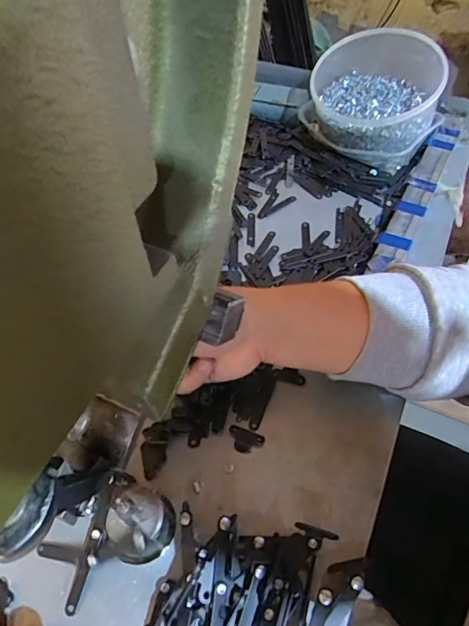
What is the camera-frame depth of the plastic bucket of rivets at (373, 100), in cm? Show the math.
Opposite edges: (406, 29), (351, 158)
Physical size parallel to the image plane: about 17.7 cm
Size in pixels = sqrt((406 - 351)^2 + (158 - 29)^2) = 140 px
Focal length: about 450 px
Distance from the camera = focal length * physical size / size in pixels = 450 * 17.7 / 140 = 56.9 cm
